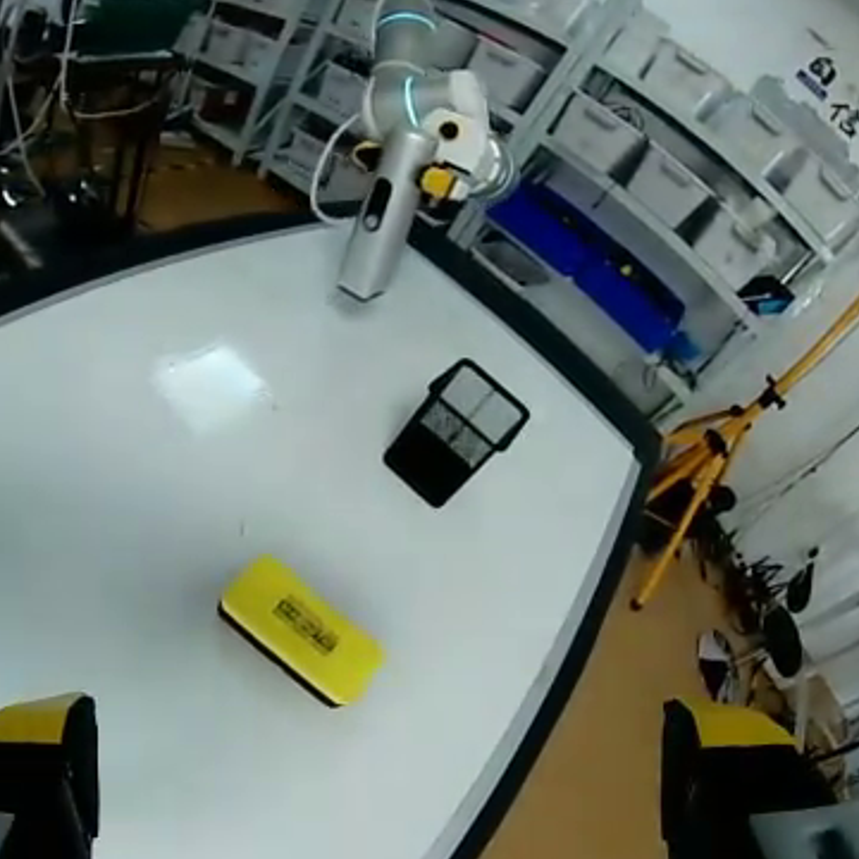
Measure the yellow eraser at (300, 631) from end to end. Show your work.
True span ~ 10.8 cm
Endpoints: (237, 579), (366, 685)
Span in pixels = sqrt((366 - 237)**2 + (685 - 579)**2) = 167 px
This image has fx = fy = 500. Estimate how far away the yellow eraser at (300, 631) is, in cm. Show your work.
Depth = focal length * true span / span in pixels = 500 * 10.8 / 167 = 32.3 cm
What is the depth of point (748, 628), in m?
2.02
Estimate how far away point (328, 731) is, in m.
0.31
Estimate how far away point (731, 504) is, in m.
1.71
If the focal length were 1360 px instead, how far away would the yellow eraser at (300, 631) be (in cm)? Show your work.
Depth = focal length * true span / span in pixels = 1360 * 10.8 / 167 = 88.0 cm
